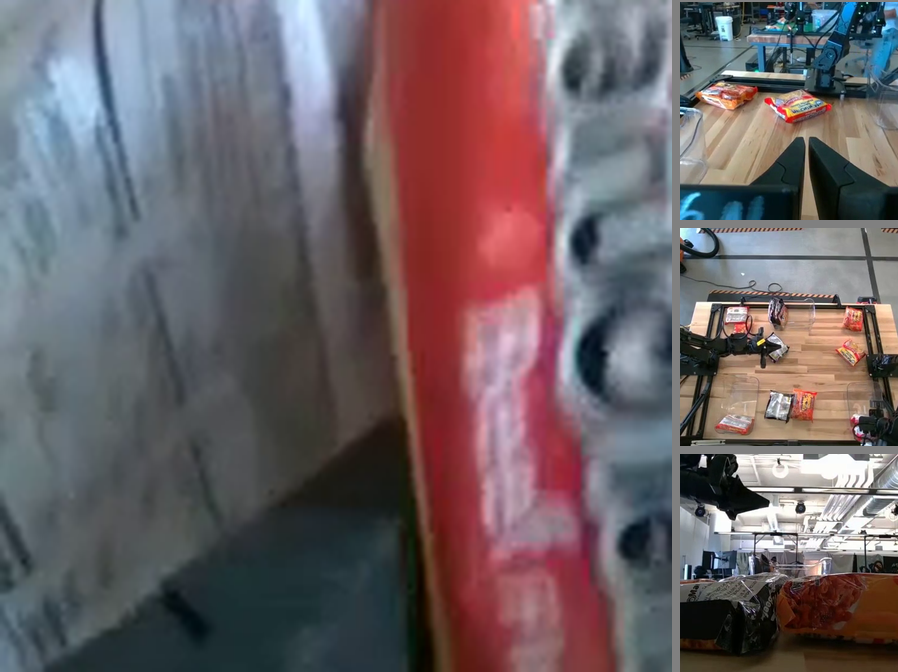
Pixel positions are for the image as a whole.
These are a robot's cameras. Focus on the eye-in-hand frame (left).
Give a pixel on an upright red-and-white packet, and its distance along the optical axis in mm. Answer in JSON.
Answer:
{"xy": [634, 275], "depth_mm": 81}

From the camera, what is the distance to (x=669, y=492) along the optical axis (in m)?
0.083

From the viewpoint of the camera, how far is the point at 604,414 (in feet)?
0.271

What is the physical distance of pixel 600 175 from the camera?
80 millimetres

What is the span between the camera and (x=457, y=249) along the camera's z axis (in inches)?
3.26

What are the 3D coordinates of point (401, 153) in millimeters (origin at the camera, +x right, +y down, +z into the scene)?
(4, -11, 84)

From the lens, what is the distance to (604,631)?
0.086 meters

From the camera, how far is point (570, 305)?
0.268 ft

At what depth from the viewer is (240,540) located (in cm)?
8.3

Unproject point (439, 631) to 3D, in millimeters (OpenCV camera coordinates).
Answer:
(7, 19, 92)

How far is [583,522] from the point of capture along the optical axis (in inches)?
3.33
